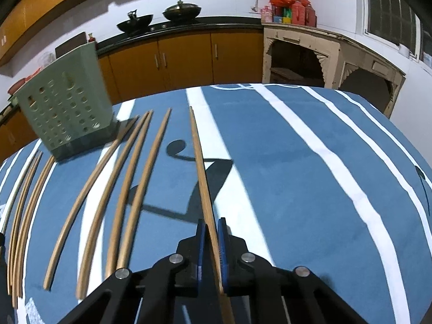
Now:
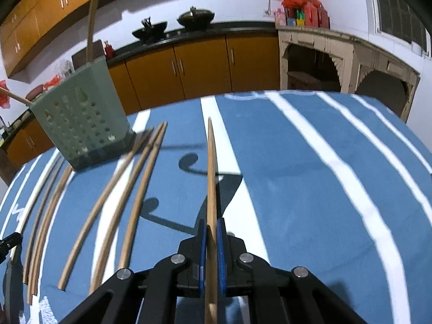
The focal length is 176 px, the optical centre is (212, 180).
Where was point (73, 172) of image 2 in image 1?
[55, 163]
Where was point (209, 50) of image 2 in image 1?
[193, 44]
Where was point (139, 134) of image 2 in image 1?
[123, 123]
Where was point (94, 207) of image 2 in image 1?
[77, 198]
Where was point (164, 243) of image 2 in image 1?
[155, 232]
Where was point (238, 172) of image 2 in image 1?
[228, 157]
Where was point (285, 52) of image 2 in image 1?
[269, 49]
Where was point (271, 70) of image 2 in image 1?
[254, 66]
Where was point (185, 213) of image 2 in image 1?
[175, 199]
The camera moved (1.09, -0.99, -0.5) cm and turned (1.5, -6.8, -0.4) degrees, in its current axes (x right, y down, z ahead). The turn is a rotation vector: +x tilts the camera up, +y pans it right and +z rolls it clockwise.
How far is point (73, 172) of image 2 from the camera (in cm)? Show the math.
Match in image 1: (55, 163)
Lens distortion: too large to triangulate
Depth by eye ~ 23.9 cm
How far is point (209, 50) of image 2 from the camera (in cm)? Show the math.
Match in image 1: (193, 44)
Lens distortion: too large to triangulate
Depth by eye ~ 102.3 cm
